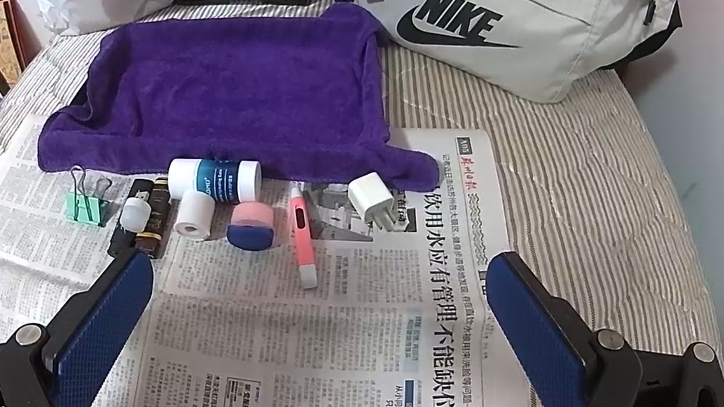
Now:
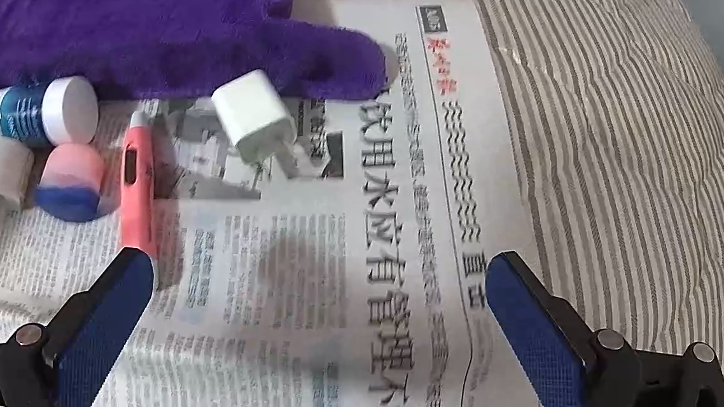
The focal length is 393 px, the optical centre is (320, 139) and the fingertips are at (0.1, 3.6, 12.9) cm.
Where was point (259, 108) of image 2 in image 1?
[377, 193]
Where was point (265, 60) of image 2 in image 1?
[378, 167]
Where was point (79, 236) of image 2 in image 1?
[255, 259]
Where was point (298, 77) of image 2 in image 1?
[391, 177]
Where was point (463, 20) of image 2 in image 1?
[481, 146]
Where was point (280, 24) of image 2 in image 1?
[389, 149]
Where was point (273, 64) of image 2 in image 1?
[382, 170]
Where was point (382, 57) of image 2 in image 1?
[438, 169]
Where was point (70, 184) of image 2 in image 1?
[258, 226]
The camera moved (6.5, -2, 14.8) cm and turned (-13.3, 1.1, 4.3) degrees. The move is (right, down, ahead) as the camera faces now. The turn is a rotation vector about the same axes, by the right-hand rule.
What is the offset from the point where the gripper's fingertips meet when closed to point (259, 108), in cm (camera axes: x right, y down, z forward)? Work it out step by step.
In image 1: (377, 193)
Lens distortion: small
Corrected for the turn = (377, 193) rotated by (13.3, -1.1, -4.3) degrees = (370, 97)
Disparity in x = 370 − 259 = 111 px
Pixels from centre = 370 − 320 = 50 px
Depth = (focal length × move right − pixels from centre × move ahead) / disparity = (393 × 6.5 − 50 × 14.8) / 111 = (2554.5 − 740) / 111 = 1814.5 / 111 = 16.3 cm
Right of the camera = (x − centre x) × depth / focal length = (259 − 320) × 16.3 / 393 = -2.5 cm
Down from the camera = (y − centre y) × depth / focal length = (108 − 139) × 16.3 / 393 = -1.3 cm
Offset = (right, down, depth) − fingertips = (-2.5, -1.3, 16.3) − (0.1, 3.6, 12.9) = (-2.6, -4.9, 3.4) cm
Would closing now pinch that exact spot? no
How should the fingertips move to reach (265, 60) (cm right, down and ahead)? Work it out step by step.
In image 1: (378, 167)
Lens distortion: small
Corrected for the turn = (378, 167) rotated by (13.3, -1.1, -4.3) degrees = (369, 71)
Disparity in x = 369 − 265 = 104 px
Pixels from centre = 369 − 320 = 49 px
Depth = (focal length × move right − pixels from centre × move ahead) / disparity = (393 × 6.5 − 49 × 14.8) / 104 = (2554.5 − 725.2) / 104 = 1829.3 / 104 = 17.6 cm
Right of the camera = (x − centre x) × depth / focal length = (265 − 320) × 17.6 / 393 = -2.5 cm
Down from the camera = (y − centre y) × depth / focal length = (60 − 139) × 17.6 / 393 = -3.5 cm
Offset = (right, down, depth) − fingertips = (-2.5, -3.5, 17.6) − (0.1, 3.6, 12.9) = (-2.6, -7.1, 4.7) cm
Would closing now pinch that exact spot? no
